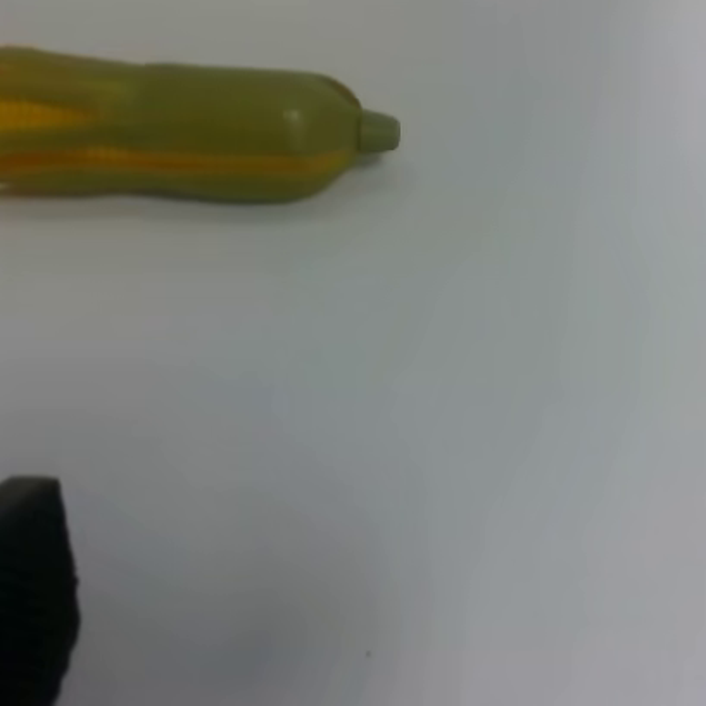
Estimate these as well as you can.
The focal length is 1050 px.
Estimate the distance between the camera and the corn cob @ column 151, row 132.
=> 38.3cm.
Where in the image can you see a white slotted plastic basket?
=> No white slotted plastic basket in this image.
